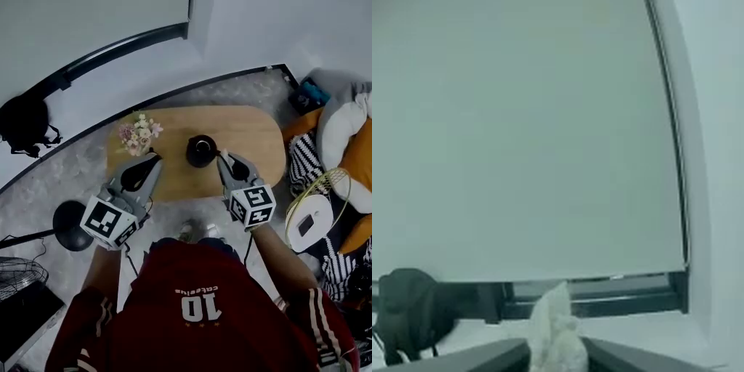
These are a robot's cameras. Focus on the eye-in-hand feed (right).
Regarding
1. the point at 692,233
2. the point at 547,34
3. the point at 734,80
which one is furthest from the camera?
the point at 547,34

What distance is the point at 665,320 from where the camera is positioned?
0.939 meters

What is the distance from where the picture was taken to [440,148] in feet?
3.517

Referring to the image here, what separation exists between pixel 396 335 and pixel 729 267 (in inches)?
54.15

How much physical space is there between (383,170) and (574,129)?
0.957 metres

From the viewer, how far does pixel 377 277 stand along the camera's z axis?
118.0cm

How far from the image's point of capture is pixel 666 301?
40.72 inches

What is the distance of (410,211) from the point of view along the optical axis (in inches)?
43.94

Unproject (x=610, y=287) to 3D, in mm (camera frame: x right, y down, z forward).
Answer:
(255, 489, 1158)

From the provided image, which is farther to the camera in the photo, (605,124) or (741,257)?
(605,124)

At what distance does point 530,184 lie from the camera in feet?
3.295

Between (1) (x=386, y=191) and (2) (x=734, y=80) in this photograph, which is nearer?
(2) (x=734, y=80)

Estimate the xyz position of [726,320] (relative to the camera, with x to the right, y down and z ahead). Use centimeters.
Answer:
(57.4, 44.4, 70.3)

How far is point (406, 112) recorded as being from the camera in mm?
1103

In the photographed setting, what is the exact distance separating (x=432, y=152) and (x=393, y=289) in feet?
2.159

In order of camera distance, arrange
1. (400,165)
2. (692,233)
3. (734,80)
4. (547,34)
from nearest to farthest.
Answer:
1. (734,80)
2. (692,233)
3. (547,34)
4. (400,165)

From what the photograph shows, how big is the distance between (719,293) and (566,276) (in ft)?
1.871

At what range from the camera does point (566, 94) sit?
972 millimetres

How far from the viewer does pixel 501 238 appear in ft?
3.392

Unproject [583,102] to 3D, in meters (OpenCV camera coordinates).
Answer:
(0.096, -0.318, 0.962)

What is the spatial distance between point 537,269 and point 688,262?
604 mm

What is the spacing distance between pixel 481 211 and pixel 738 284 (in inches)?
39.32

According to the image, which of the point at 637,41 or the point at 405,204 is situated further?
the point at 405,204
